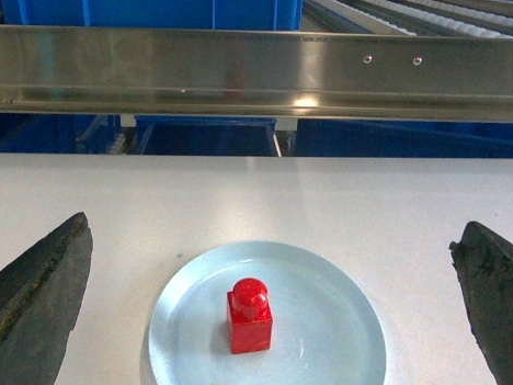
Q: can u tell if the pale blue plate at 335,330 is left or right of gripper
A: Right.
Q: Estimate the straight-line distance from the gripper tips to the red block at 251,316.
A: 253 mm.
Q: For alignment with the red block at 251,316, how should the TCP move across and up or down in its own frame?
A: Right 1 mm; down 213 mm.
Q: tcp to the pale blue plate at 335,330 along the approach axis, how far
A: 152 mm.
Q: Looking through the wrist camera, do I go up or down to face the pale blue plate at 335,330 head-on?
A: Down.
